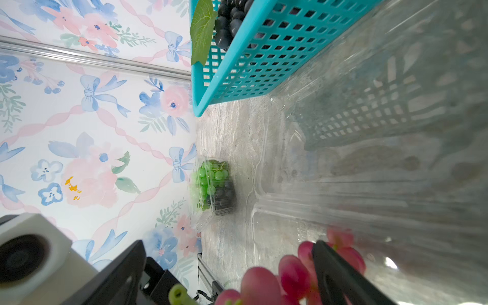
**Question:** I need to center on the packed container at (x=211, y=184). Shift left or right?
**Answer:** Left.

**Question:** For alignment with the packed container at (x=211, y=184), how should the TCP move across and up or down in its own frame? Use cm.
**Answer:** Left: 6 cm; down: 15 cm.

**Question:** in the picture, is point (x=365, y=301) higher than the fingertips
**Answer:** No.

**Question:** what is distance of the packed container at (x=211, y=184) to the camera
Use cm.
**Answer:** 39 cm.

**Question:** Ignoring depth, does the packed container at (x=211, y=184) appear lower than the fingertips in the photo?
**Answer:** No.

